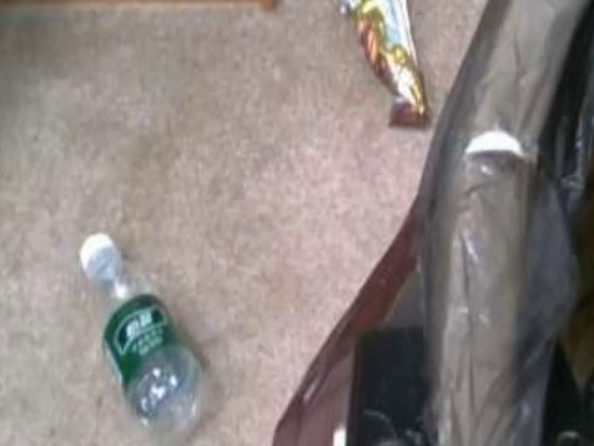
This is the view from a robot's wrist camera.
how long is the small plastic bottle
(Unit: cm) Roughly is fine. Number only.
20
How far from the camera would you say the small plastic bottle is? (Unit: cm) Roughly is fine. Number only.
52
